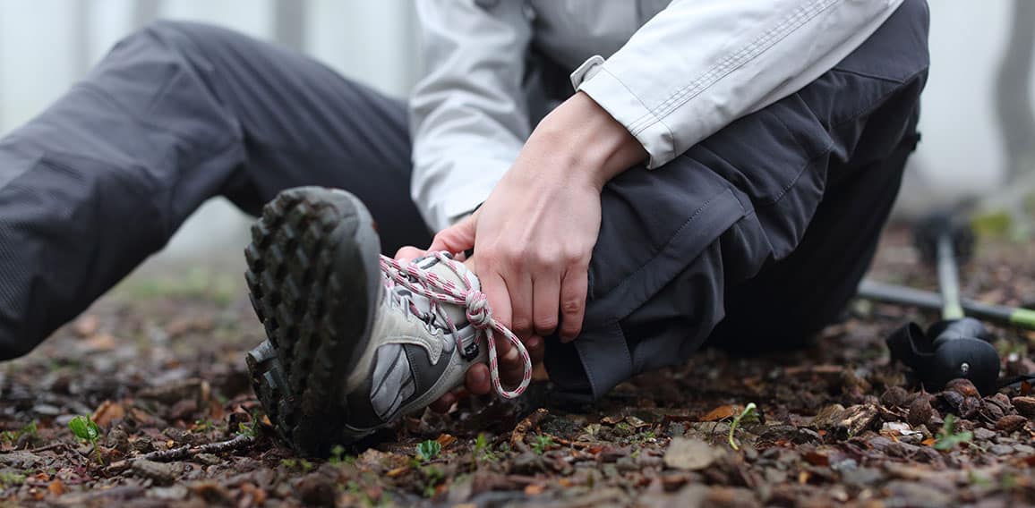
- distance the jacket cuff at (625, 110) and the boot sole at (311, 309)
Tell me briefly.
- Around 28 centimeters, point to point.
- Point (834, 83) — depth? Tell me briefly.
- Point (834, 83) sits about 103 centimeters away.
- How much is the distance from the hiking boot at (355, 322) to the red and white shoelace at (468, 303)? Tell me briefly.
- It comes to 13 centimeters.
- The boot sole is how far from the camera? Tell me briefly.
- Maybe 88 centimeters.
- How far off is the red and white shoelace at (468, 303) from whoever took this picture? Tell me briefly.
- I'd say 97 centimeters.
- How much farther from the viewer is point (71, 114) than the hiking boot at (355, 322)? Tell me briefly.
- It's 37 centimeters deeper.
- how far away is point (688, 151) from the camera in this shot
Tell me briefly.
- Depth: 101 centimeters.
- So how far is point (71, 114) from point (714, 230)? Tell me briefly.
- Straight line: 63 centimeters.
